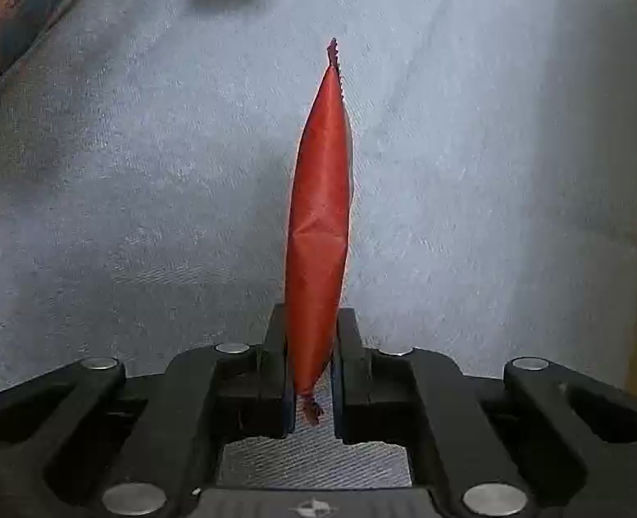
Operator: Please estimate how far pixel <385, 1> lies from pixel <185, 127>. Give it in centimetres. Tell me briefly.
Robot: About 12 cm apart.
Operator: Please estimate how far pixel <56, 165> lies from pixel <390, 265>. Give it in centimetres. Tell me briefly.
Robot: About 14 cm apart.
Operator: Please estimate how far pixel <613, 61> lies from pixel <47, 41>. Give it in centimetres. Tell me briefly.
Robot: About 28 cm apart.
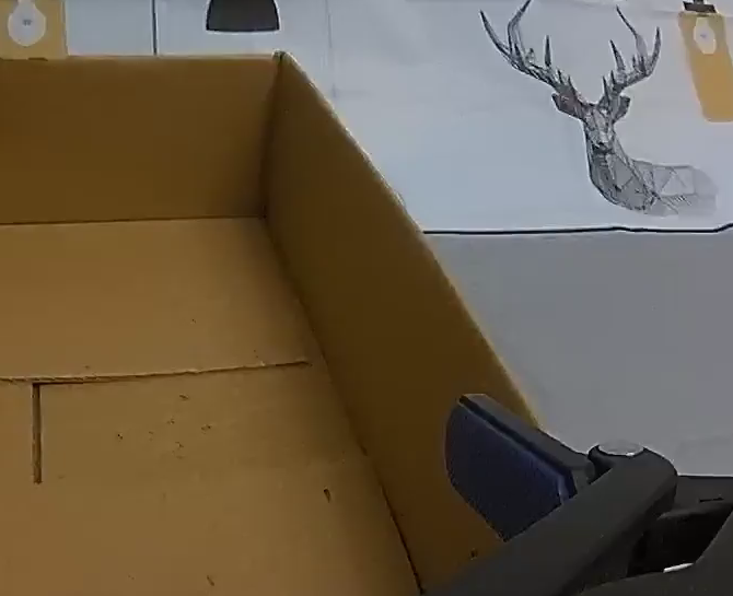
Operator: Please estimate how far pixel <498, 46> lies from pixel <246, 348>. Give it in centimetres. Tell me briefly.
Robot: About 39 cm apart.
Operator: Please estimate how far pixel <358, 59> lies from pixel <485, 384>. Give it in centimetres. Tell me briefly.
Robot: About 45 cm apart.
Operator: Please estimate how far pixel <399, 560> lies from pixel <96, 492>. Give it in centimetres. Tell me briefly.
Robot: About 12 cm apart.
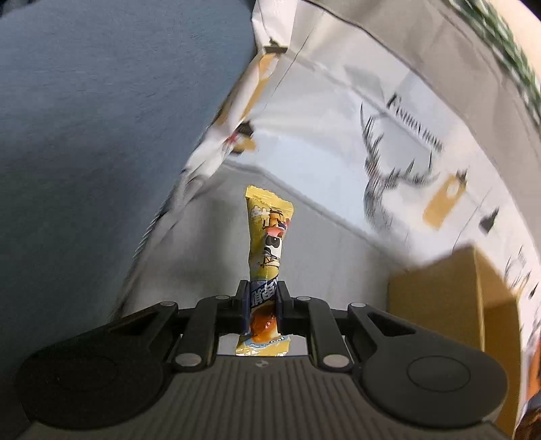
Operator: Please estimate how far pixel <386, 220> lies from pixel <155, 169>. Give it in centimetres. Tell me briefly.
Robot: About 35 cm apart.
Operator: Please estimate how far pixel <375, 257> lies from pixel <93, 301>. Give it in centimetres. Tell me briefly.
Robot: About 32 cm apart.
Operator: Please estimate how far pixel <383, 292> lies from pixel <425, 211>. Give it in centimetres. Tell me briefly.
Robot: About 22 cm apart.
